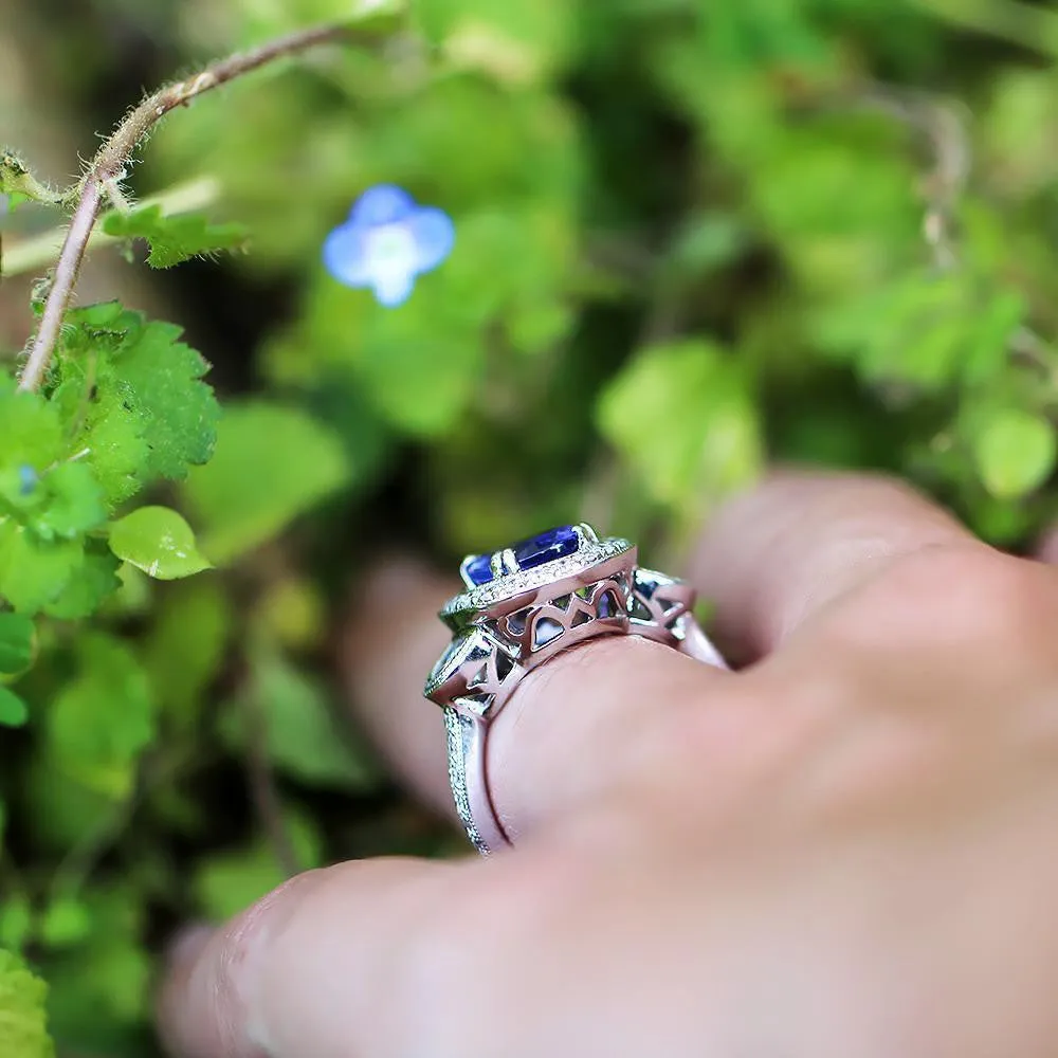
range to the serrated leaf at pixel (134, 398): 11.6 centimetres
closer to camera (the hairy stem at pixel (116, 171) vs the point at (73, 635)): the hairy stem at pixel (116, 171)
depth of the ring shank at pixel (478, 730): 11.2 centimetres
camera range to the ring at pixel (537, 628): 11.3 centimetres
